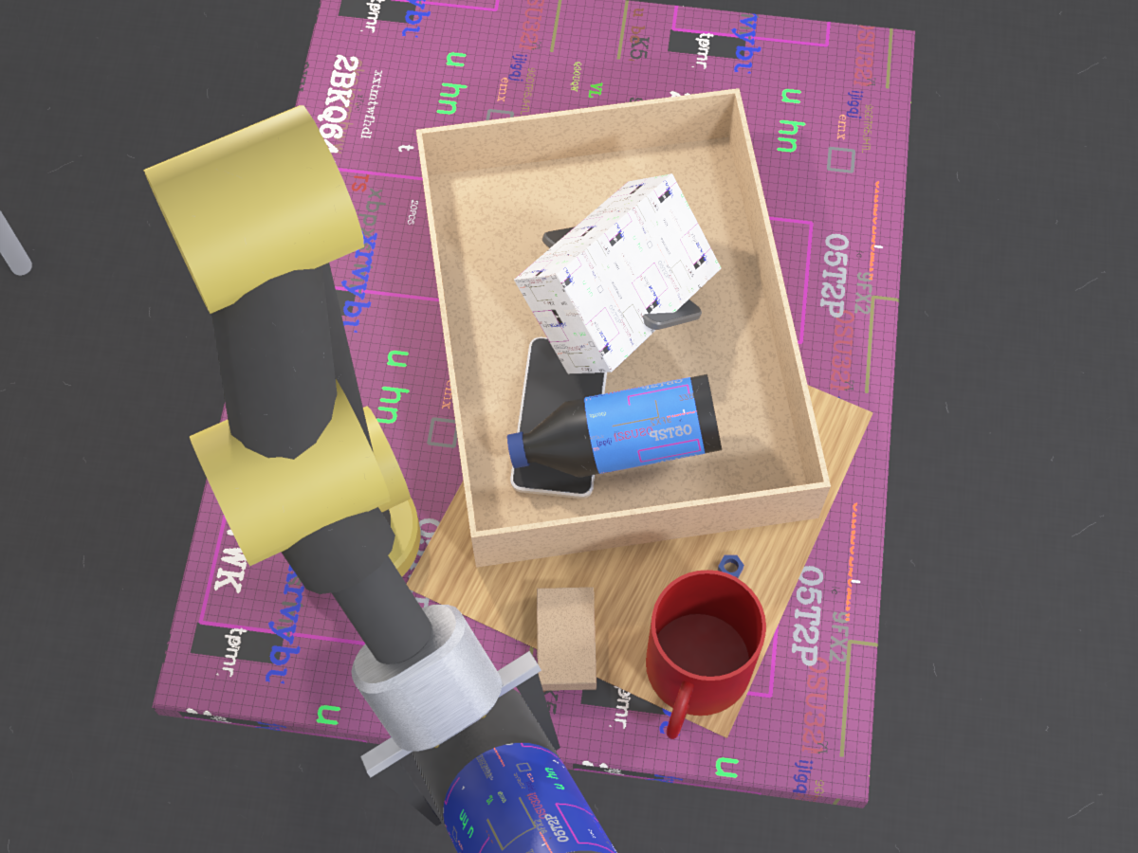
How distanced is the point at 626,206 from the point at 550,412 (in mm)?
194

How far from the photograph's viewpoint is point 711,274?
58.65 inches

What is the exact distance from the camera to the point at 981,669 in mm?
2031

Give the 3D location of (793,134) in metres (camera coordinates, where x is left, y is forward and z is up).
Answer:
(-0.217, 1.611, 0.282)

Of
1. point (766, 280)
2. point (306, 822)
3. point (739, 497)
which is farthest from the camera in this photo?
point (306, 822)

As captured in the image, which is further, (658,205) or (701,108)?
(701,108)

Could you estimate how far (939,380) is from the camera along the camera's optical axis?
218.8 centimetres

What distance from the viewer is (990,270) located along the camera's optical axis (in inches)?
88.73

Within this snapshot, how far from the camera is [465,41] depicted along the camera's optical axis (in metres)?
1.656

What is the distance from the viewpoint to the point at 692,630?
1405 mm

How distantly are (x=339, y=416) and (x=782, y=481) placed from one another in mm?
623

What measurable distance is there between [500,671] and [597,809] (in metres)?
0.945

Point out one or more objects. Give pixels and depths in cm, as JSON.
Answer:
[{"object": "bottle", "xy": [623, 429], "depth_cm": 139.6}]

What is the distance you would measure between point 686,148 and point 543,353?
0.857 feet

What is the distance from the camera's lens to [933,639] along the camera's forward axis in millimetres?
2047

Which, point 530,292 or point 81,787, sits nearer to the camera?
point 530,292

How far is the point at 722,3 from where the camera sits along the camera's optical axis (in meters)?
2.434

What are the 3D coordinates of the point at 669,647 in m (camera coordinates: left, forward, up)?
(-0.085, 1.399, -0.186)
